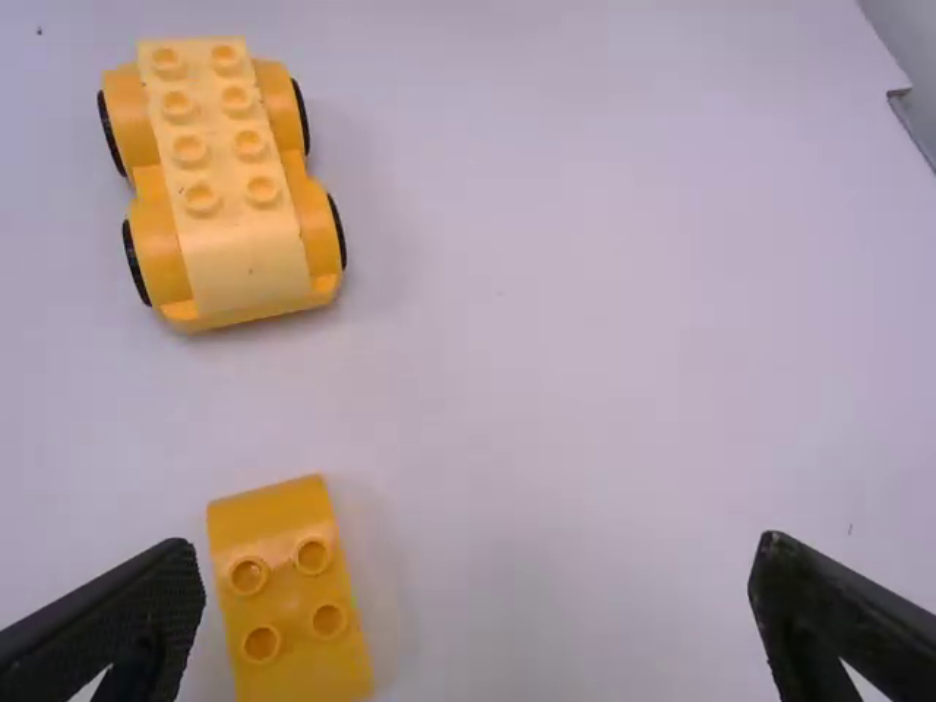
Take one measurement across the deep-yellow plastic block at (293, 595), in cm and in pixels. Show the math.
Real span: about 2.9 cm
Endpoints: (223, 610), (348, 585)
Span in the image = sqrt((348 - 223)^2 + (610 - 585)^2) = 127 px
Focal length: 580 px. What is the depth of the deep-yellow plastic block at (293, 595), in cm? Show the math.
Depth = focal length * real span / span in the image = 580 * 2.9 / 127 = 13.2 cm
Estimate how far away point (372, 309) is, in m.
0.198
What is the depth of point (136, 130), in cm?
16.8
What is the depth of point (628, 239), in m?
0.239
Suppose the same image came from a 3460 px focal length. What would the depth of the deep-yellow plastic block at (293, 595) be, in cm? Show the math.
Depth = focal length * real span / span in the image = 3460 * 2.9 / 127 = 79.0 cm
